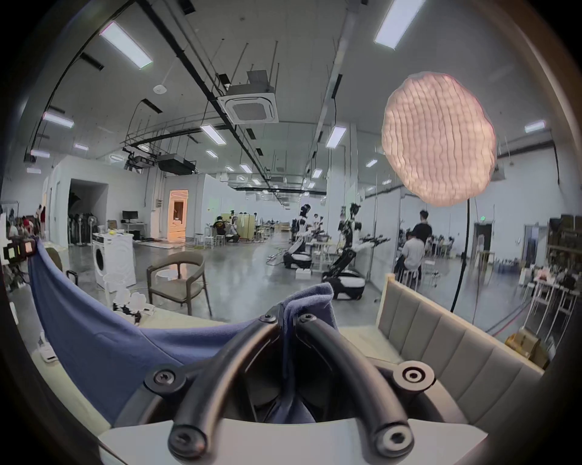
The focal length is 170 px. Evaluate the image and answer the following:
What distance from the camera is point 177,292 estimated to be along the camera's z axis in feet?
4.428

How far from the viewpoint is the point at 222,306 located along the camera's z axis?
2.166m

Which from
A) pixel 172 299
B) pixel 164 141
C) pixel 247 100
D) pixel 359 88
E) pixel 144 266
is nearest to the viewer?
pixel 172 299

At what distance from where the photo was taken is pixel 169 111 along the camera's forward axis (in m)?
4.349

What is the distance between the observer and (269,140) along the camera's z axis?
7.092m

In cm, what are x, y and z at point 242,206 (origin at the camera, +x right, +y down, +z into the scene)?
(-224.1, -121.3, 757.6)

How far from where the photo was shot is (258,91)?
7.388 ft

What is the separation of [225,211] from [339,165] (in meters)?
5.106

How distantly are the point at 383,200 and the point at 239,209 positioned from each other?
621.6 cm

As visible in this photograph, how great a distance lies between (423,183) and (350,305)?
1.997 m

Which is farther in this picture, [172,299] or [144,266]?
[144,266]

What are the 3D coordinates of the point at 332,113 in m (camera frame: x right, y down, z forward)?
(1.439, -4.175, 4.951)

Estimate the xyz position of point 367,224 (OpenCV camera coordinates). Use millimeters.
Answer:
(1698, -188, 3584)

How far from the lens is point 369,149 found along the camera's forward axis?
21.272 feet

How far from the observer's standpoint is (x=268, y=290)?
2.885m

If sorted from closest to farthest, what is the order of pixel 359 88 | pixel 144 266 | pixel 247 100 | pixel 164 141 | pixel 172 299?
1. pixel 172 299
2. pixel 247 100
3. pixel 144 266
4. pixel 359 88
5. pixel 164 141

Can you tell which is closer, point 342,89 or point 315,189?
point 342,89

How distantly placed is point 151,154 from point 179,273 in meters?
6.602

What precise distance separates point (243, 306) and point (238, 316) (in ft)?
0.860

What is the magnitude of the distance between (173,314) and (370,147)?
815.8 cm

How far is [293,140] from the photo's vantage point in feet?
22.786

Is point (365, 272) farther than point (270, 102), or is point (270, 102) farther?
point (365, 272)

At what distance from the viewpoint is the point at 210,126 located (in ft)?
11.164
